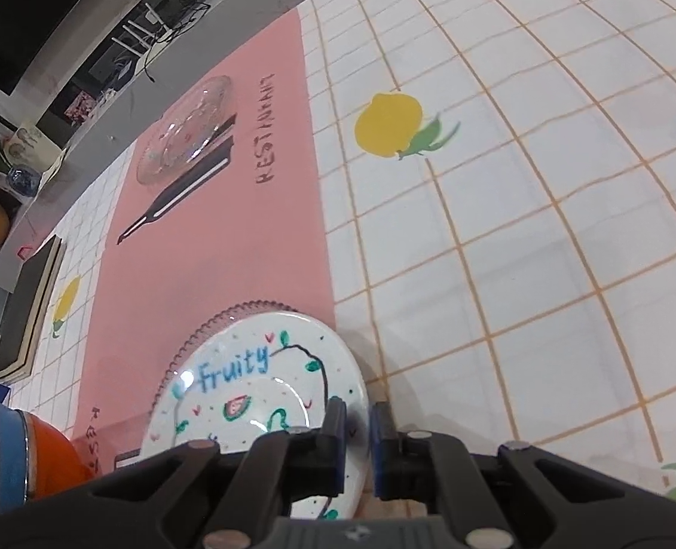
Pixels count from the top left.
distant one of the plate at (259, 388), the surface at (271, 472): plate at (259, 388)
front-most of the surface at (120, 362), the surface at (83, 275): surface at (120, 362)
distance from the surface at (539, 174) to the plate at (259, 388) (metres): 0.160
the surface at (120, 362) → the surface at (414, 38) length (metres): 0.342
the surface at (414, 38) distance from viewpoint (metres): 0.302
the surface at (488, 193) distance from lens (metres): 0.204
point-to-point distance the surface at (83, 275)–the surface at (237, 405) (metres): 0.382
